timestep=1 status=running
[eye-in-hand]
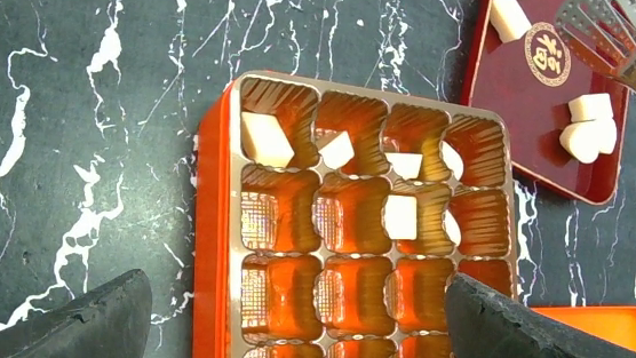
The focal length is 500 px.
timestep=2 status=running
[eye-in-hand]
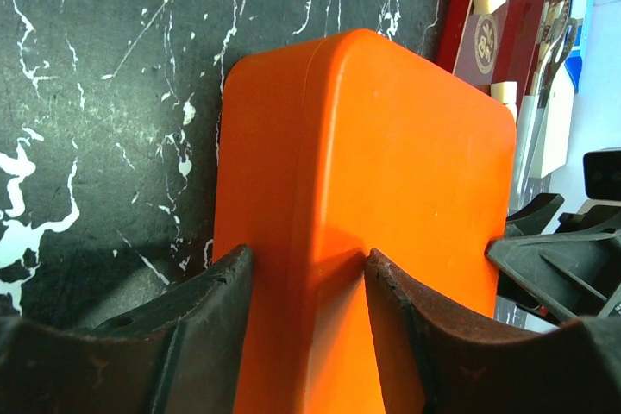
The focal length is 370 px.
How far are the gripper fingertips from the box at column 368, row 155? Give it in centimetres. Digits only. 4.6
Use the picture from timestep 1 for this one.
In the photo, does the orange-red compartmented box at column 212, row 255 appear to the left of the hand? yes
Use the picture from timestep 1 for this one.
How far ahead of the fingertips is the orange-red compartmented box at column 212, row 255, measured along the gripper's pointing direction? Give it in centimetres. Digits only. 6.4
